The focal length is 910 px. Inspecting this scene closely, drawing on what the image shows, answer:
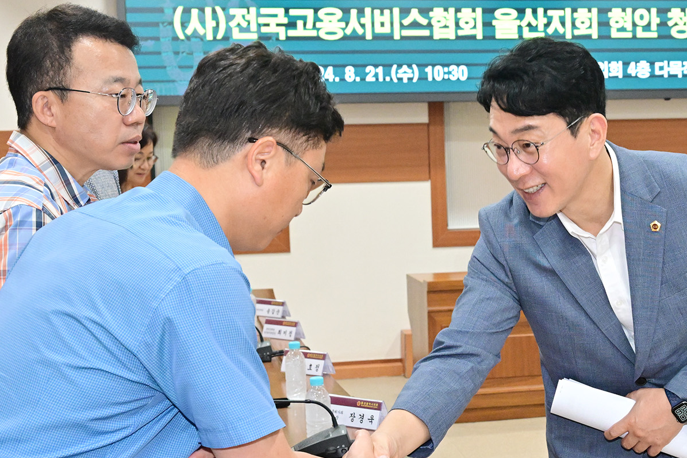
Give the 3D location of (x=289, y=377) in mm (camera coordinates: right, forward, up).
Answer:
(-182, 3094, -505)

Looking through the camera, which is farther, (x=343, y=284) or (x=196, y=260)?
(x=343, y=284)

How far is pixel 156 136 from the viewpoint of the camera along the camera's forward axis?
4.35 m

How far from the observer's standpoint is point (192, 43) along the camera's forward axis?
5.77 meters

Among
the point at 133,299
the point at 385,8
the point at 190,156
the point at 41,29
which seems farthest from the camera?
the point at 385,8

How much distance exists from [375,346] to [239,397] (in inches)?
210

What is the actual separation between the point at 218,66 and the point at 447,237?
5223 millimetres

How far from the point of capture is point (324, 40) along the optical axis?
5.85 metres

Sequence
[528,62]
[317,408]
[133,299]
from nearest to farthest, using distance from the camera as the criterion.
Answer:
[133,299] → [528,62] → [317,408]

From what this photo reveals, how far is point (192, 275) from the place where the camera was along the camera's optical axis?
105 cm

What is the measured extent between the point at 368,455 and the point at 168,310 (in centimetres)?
58

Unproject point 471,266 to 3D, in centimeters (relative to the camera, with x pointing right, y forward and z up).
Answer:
(27, 191, -8)

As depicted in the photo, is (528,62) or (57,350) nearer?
(57,350)

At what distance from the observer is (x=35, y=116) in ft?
6.79

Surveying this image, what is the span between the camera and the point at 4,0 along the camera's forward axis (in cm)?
595

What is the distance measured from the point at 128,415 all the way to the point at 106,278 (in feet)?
0.55

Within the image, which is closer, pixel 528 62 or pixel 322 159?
pixel 322 159

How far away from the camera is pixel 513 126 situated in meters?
1.69

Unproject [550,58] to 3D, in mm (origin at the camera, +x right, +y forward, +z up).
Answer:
(378, 1653, 311)

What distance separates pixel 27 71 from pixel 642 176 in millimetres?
1343

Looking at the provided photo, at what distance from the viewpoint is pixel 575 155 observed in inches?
66.1

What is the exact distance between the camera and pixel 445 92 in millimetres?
5976

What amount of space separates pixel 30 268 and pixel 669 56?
575cm
